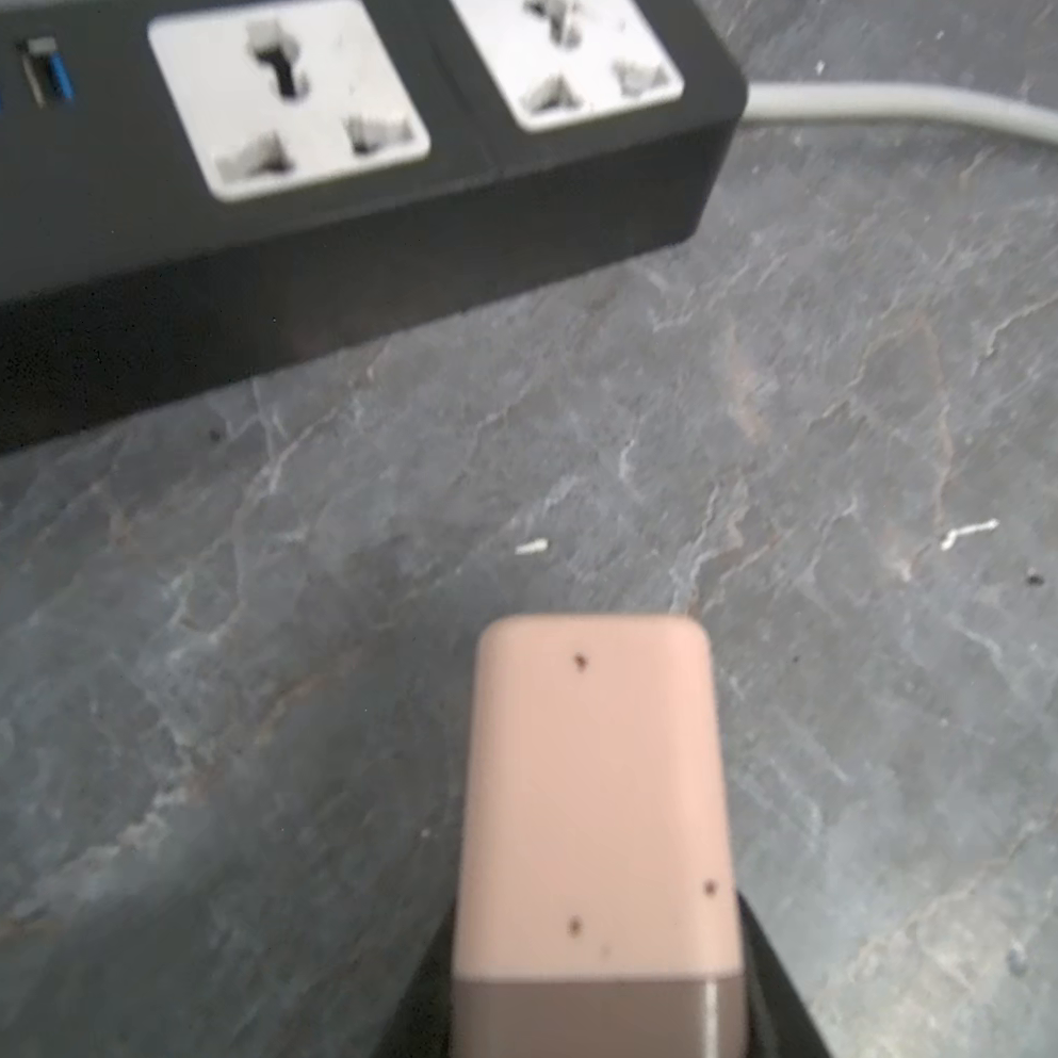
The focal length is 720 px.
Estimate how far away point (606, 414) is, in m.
0.14
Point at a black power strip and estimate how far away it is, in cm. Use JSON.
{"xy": [185, 172], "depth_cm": 10.4}
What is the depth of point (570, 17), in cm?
13.2
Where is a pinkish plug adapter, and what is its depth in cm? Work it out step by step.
Location: (590, 792)
Edges: (458, 882), (734, 882)
Apparent span = 734 - 458 = 276 px
True span: about 2.6 cm
Depth = focal length * true span / apparent span = 720 * 2.6 / 276 = 6.8 cm
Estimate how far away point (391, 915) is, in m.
0.10
